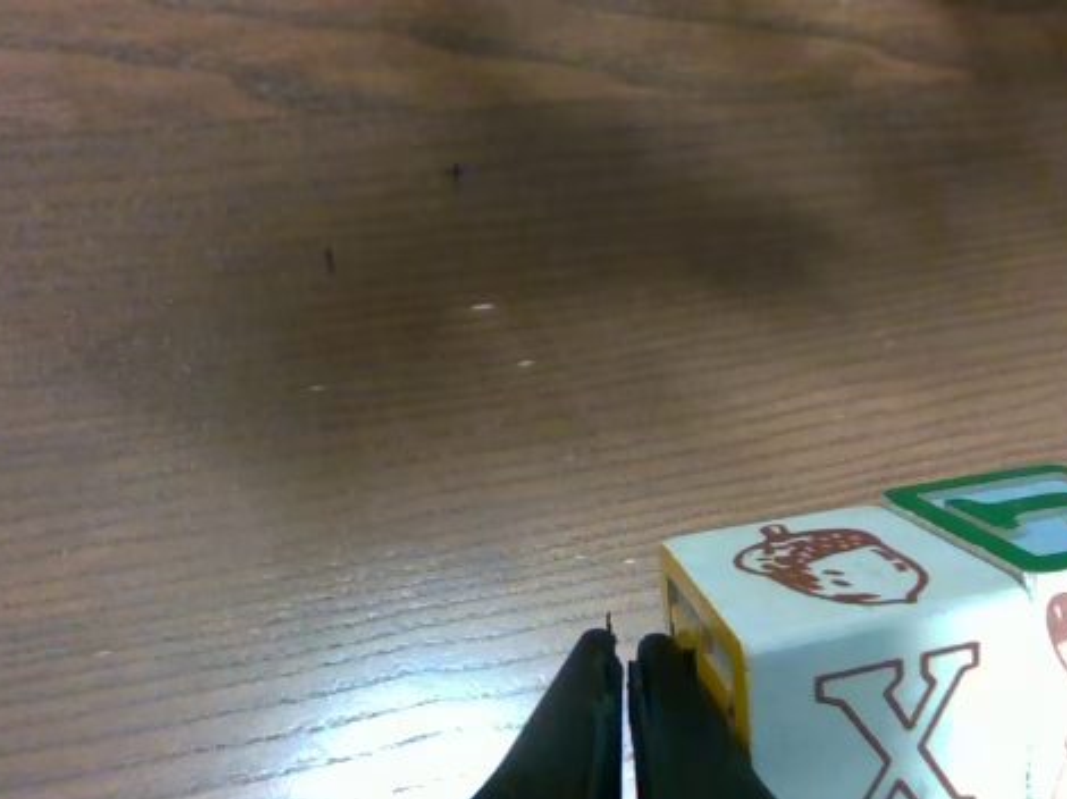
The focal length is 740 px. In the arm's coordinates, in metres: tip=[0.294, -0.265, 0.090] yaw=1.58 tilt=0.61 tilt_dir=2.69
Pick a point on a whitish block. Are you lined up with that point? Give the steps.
Whitish block: pixel (850, 625)
Spot straight below the gripper: (515, 573)
Offset right in the picture: about 0.018 m
Offset up in the picture: about 0.010 m (measured in the arm's xy plane; from this camera angle, the point appears below the landing spot)
Picture right, in the arm's axes = (cos(yaw), sin(yaw)) = (cos(1.58), sin(1.58)) = (-0.009, 1.000)
Picture up, in the arm's axes = (-sin(yaw), cos(yaw)) = (-1.000, -0.009)
Move = offset right * picture right + offset up * picture up = 0.018 * (-0.009, 1.000) + 0.010 * (-1.000, -0.009) = (-0.010, 0.018) m
New position = tip + move = (0.294, -0.265) + (-0.010, 0.018) = (0.284, -0.247) m
Length of the move = sqrt((-0.010)^2 + 0.018^2) = 0.021 m
Lined up (within 0.02 m)? 0.021 >= 0.02, so no
